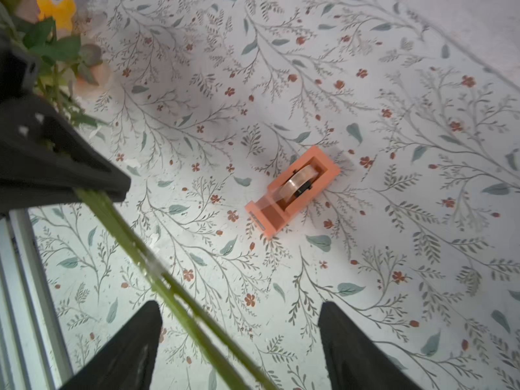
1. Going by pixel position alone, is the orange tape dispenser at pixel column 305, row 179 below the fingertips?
No.
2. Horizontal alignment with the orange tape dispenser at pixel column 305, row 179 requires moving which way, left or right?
Right.
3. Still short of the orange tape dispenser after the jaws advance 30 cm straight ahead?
No.
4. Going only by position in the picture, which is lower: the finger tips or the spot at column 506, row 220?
The finger tips.
